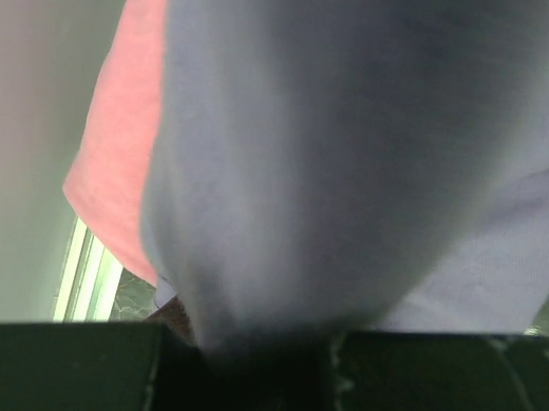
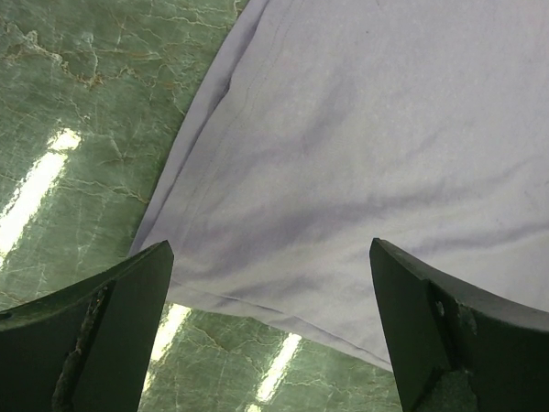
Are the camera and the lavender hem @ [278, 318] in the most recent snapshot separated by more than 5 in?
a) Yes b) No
a)
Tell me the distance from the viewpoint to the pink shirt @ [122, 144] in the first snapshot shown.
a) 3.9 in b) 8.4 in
b)
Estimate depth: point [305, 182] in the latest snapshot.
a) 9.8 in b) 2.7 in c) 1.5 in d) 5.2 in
a)
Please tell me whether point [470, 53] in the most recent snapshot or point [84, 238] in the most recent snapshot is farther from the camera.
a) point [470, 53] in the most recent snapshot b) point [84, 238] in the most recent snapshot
a)
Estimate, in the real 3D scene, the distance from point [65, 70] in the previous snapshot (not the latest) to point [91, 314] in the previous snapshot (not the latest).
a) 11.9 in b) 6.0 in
b)
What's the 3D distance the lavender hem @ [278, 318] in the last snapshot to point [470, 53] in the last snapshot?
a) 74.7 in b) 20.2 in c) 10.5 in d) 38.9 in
c)
